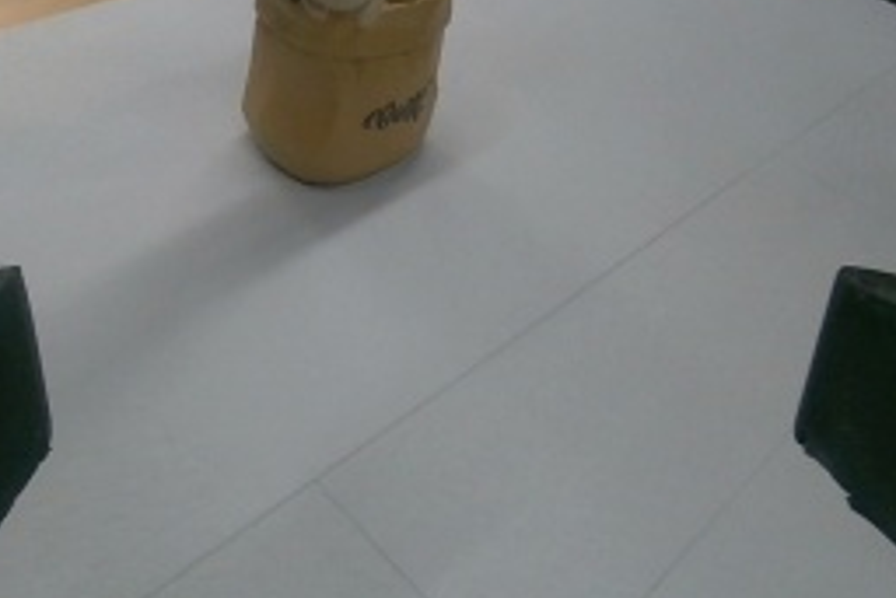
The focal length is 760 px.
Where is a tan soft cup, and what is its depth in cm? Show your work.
Position in the image: (341, 82)
Edges: (253, 49), (434, 73)
Size in pixels = sqrt((434 - 253)**2 + (73 - 49)**2) = 183 px
True size ~ 7.4 cm
Depth = focal length * true size / size in pixels = 760 * 7.4 / 183 = 30.7 cm
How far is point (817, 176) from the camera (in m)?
0.378
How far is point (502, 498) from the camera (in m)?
0.241
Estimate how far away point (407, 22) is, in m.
0.286
